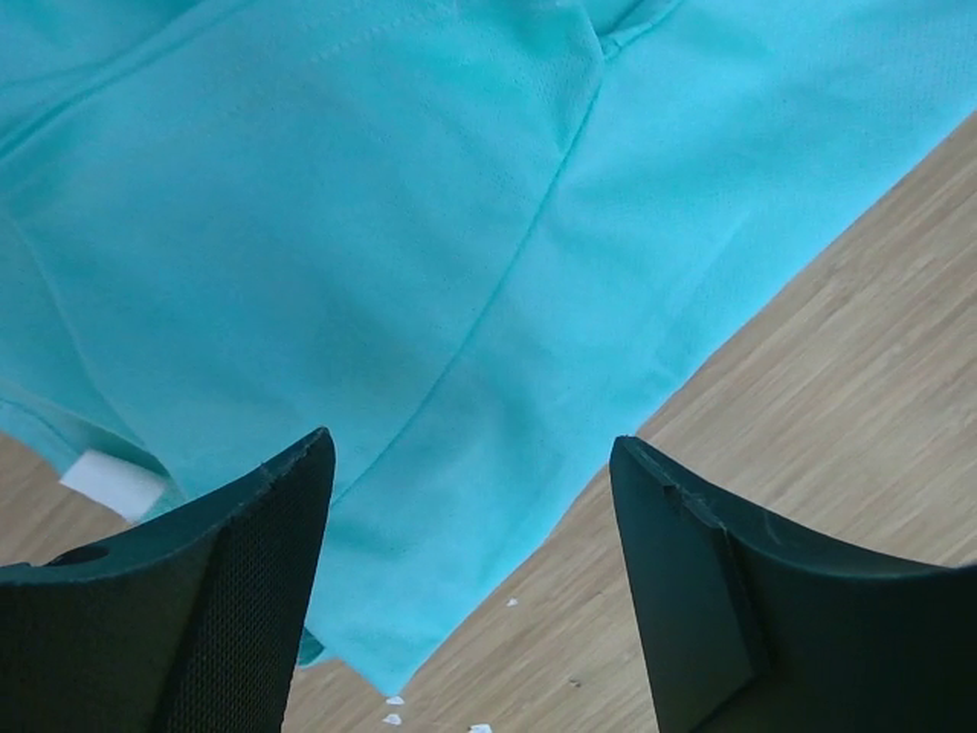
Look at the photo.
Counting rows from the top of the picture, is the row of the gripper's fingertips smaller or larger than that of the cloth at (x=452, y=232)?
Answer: Larger
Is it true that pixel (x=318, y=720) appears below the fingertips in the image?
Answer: Yes
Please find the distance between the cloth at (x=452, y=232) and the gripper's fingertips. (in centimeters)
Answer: Around 6.4 centimeters
